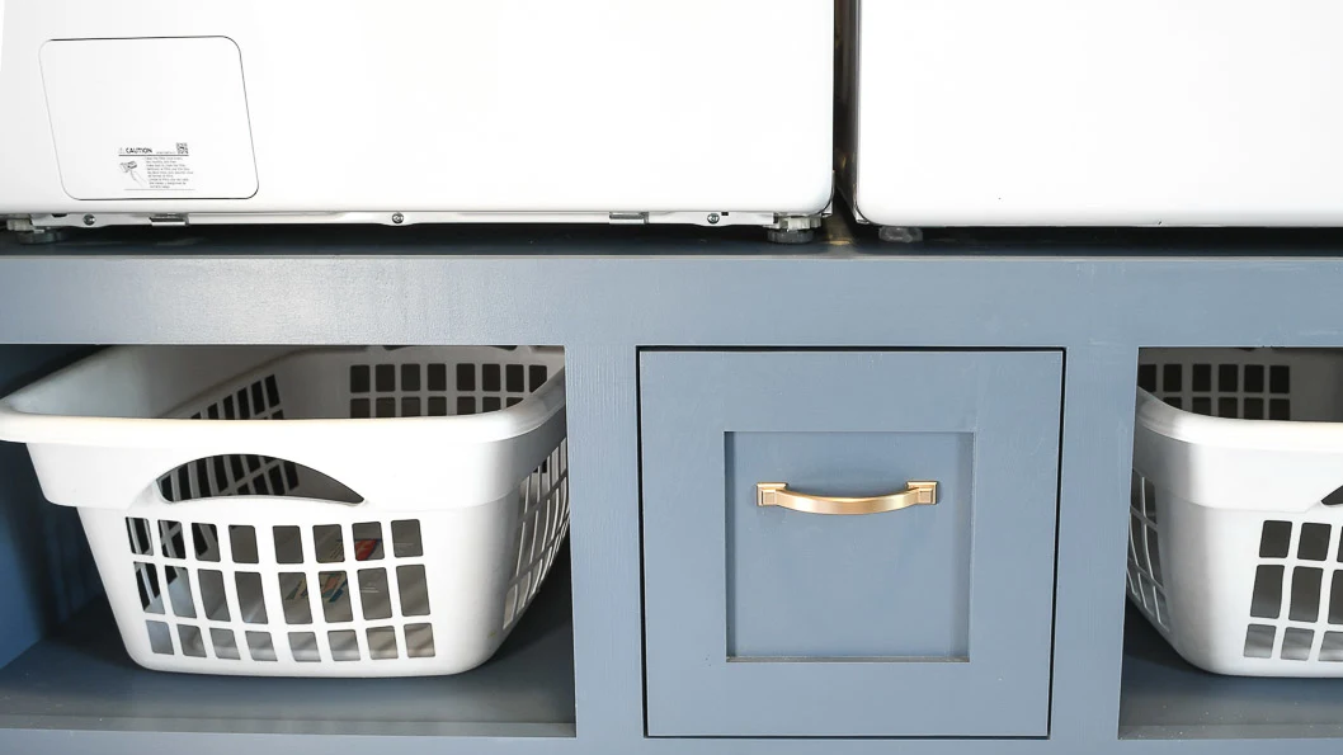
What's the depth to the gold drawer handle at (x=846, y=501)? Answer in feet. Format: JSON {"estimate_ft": 4.2}
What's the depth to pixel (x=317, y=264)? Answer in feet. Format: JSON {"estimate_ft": 4.2}
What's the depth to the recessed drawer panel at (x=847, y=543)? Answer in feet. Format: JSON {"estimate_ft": 4.4}
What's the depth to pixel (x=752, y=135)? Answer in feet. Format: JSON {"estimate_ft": 4.2}
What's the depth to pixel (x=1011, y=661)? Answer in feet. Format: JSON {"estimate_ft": 4.4}
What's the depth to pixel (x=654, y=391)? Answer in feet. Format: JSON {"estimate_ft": 4.2}
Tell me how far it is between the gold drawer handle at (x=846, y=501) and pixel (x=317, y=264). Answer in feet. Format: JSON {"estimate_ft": 1.4}
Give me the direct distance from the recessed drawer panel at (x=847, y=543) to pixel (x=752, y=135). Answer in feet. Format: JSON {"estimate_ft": 1.0}
